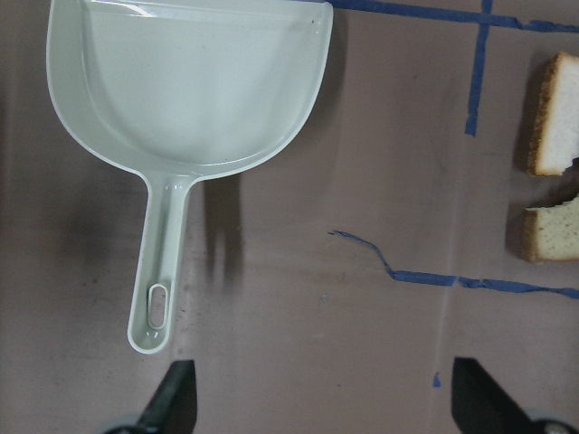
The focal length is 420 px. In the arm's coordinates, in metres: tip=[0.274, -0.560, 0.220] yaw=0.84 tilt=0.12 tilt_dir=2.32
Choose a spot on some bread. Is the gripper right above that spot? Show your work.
Bread: pixel (555, 133)
Spot straight below the gripper: (302, 280)
Gap right in the image ≈ 0.223 m
Gap up in the image ≈ 0.129 m
Image right, in the arm's axes = (cos(yaw), sin(yaw)) = (cos(0.84), sin(0.84)) = (0.667, 0.745)
Image up, in the arm's axes = (-sin(yaw), cos(yaw)) = (-0.745, 0.667)
Move = gap right × image right + gap up × image up = 0.223 × (0.667, 0.745) + 0.129 × (-0.745, 0.667) = (0.053, 0.252) m
Target = tip + move = (0.274, -0.560) + (0.053, 0.252) = (0.327, -0.308) m
Length of the move = √(0.053² + 0.252²) = 0.258 m
Lined up (within 0.02 m)? 0.258 ≥ 0.02, so no
